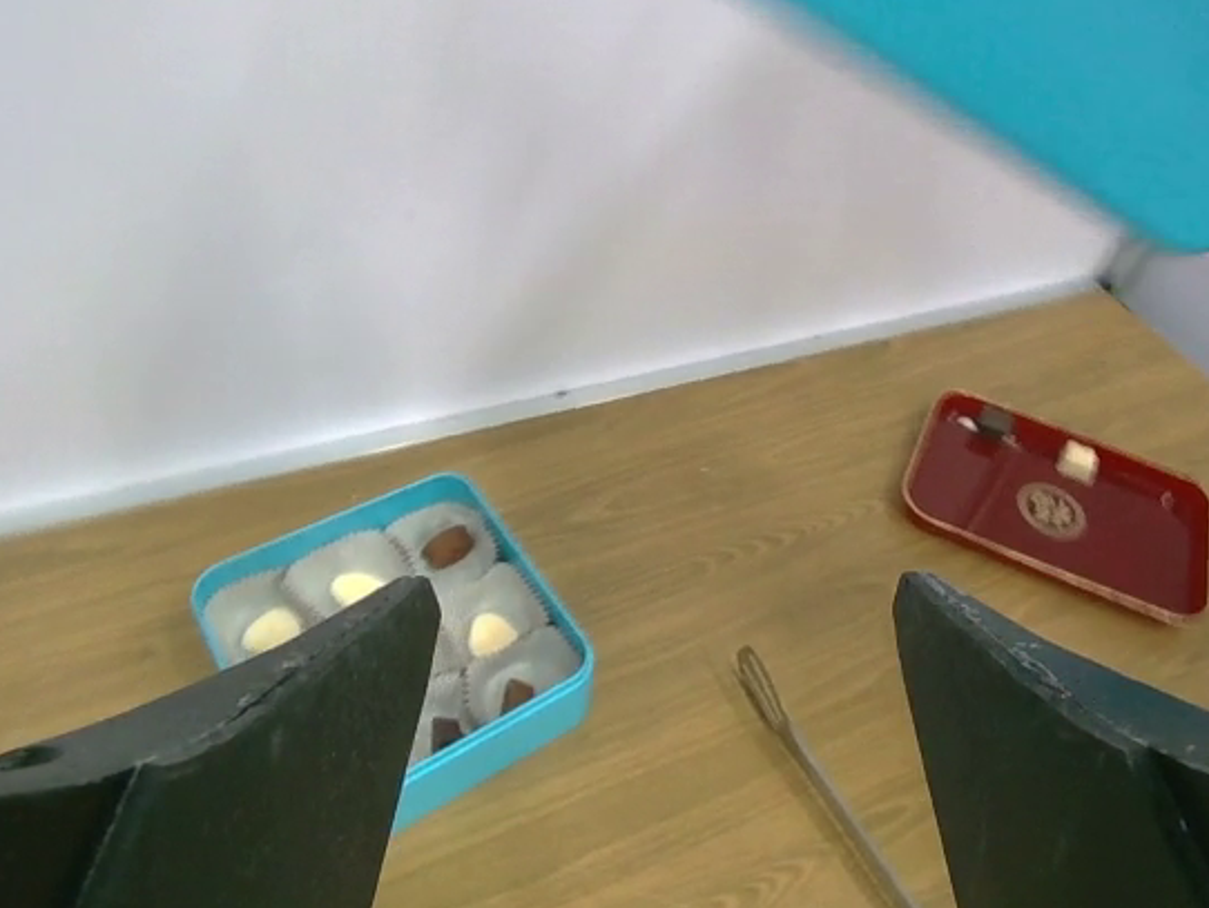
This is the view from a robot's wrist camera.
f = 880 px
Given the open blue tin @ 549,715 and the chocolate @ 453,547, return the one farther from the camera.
the chocolate
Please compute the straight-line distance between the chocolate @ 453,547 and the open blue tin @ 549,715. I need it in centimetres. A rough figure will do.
about 15 centimetres
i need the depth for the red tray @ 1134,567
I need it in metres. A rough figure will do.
about 0.68 metres
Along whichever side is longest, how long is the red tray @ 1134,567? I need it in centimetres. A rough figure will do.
about 24 centimetres
